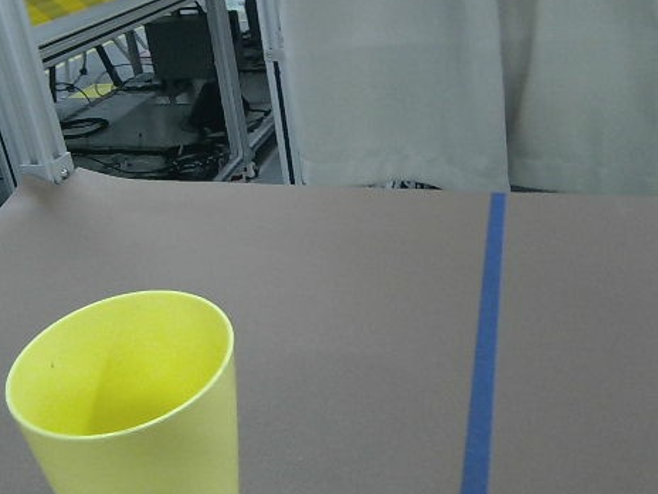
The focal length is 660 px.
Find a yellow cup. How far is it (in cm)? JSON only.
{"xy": [122, 393], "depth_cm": 27.0}
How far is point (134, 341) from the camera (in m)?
0.267
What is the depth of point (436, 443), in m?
0.293
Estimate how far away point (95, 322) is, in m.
0.262
